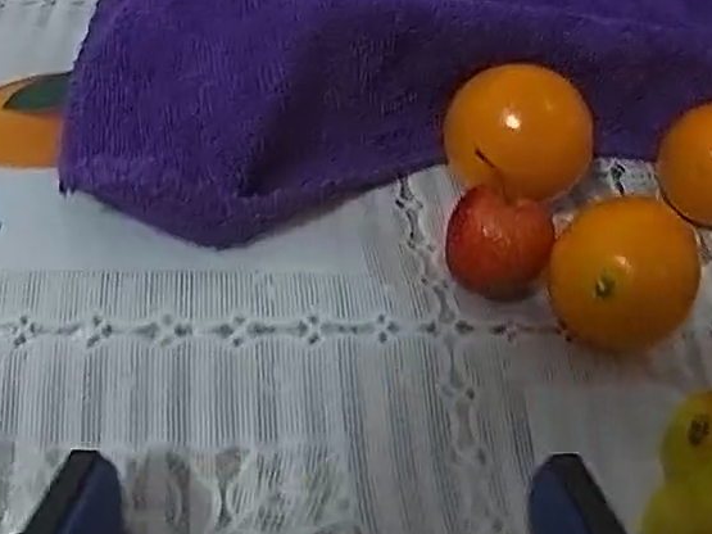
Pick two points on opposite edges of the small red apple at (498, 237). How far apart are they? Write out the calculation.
True size ≈ 2.0 cm
Endpoints: (479, 293), (512, 198)
Size in pixels = √((512 − 479)² + (293 − 198)²) = 101 px
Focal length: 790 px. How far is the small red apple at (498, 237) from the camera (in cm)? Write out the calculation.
Depth = focal length × true size ÷ size in pixels = 790 × 2.0 ÷ 101 = 15.6 cm
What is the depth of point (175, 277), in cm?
15.4
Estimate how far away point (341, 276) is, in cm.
16.0
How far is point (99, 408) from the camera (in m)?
0.134
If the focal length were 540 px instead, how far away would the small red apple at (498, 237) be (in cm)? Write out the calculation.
Depth = focal length × true size ÷ size in pixels = 540 × 2.0 ÷ 101 = 10.7 cm
